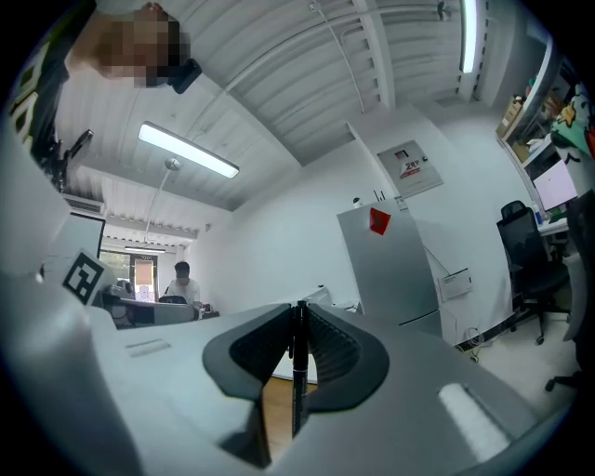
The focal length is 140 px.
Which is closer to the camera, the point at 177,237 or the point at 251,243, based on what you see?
the point at 251,243

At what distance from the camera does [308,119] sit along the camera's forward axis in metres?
1.431

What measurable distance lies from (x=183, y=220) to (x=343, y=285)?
3760 mm

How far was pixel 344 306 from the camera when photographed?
1.200 meters

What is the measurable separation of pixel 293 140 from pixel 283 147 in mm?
277

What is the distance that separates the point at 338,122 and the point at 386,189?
1.107 meters

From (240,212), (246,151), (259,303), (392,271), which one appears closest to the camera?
(392,271)

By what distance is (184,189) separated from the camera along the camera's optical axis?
195.4 centimetres

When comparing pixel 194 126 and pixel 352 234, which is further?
pixel 194 126

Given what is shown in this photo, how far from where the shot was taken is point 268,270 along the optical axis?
2.005 meters

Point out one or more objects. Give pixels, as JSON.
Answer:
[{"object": "marker", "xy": [297, 373]}]

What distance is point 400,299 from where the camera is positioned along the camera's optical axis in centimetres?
71.0

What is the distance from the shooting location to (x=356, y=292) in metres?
1.335

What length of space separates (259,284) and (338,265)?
49.57 inches

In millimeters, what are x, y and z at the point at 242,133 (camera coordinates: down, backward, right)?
(-1286, -1433, -698)

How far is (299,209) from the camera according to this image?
6.110 ft

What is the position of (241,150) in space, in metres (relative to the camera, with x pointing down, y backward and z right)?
(-1.195, -1.663, -0.786)

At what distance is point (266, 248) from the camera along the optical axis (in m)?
2.085
